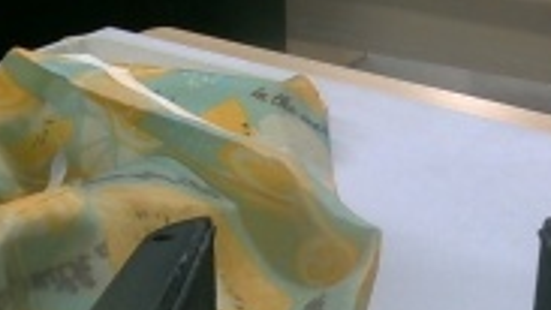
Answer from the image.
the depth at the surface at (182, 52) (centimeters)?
63.4 centimeters
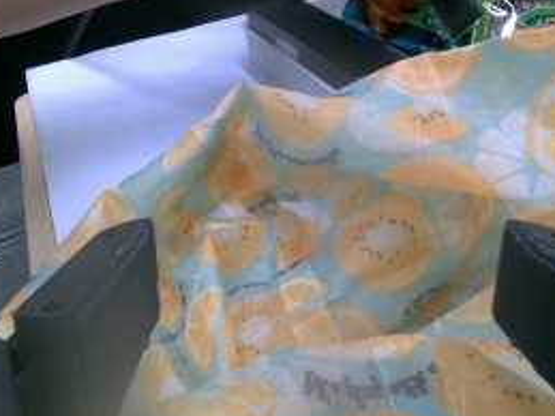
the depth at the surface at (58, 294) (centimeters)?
7.1 centimeters
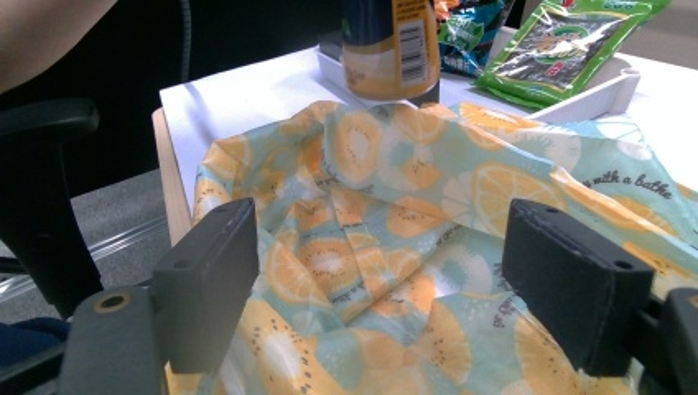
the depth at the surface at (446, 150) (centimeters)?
18.9 centimeters
